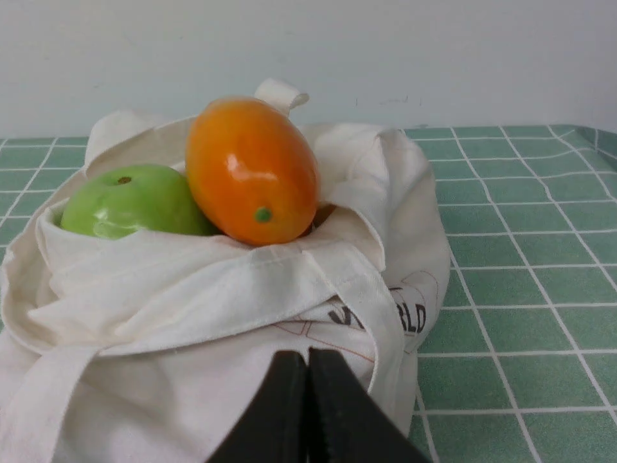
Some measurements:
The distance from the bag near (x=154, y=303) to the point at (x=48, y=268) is 7.4 cm.
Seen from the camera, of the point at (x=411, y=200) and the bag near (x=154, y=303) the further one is the point at (x=411, y=200).
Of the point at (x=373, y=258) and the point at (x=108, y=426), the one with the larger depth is the point at (x=373, y=258).
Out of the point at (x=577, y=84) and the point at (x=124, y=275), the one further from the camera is the point at (x=577, y=84).
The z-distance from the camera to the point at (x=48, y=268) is 28.0 cm.
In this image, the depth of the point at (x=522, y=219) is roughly 45.1 cm.
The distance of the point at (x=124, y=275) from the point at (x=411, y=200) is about 16.1 cm.
